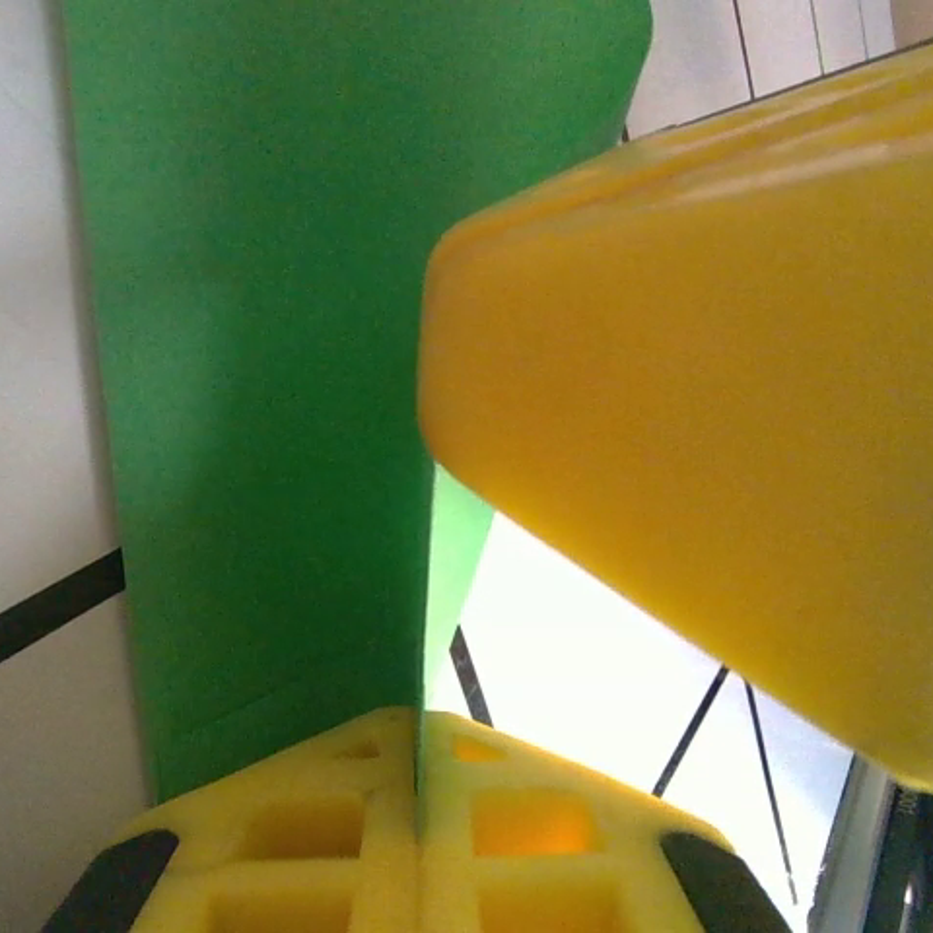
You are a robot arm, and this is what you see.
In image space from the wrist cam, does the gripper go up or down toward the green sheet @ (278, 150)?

up

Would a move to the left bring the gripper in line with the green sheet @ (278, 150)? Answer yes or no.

yes

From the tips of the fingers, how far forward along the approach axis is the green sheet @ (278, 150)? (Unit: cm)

2.9

